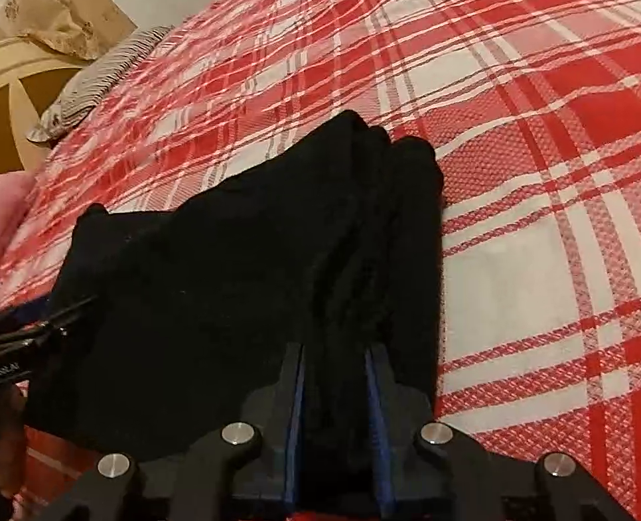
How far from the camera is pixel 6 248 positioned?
1.964 feet

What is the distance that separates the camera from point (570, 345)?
8.7 cm

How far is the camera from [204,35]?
0.747 metres

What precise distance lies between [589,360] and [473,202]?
74 millimetres

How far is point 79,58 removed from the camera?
1.218 m

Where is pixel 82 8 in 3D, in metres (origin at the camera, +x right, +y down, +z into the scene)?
(-1.004, -1.029, 1.230)

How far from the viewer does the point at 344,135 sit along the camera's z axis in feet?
0.597

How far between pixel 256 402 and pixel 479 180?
11.3 centimetres

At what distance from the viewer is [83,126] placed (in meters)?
0.865

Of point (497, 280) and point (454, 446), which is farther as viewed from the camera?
point (497, 280)

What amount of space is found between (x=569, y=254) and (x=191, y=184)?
0.292 m

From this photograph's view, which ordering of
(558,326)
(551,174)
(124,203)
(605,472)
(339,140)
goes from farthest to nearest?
(124,203), (339,140), (551,174), (558,326), (605,472)

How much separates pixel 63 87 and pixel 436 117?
4.852 feet

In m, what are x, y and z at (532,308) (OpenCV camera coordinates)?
(0.058, 0.014, 0.101)

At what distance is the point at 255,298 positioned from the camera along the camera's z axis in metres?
0.150

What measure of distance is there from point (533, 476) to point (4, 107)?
4.728 feet

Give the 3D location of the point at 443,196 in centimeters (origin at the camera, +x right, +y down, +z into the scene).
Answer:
(4.7, -2.4, 14.8)

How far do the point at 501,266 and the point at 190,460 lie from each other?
10.0cm

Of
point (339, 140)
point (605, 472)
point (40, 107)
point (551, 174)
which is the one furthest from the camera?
point (40, 107)

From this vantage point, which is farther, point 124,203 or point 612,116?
point 124,203

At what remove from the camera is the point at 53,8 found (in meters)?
1.100

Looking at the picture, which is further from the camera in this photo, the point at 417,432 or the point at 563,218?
the point at 563,218

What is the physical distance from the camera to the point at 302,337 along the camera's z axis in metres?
0.132
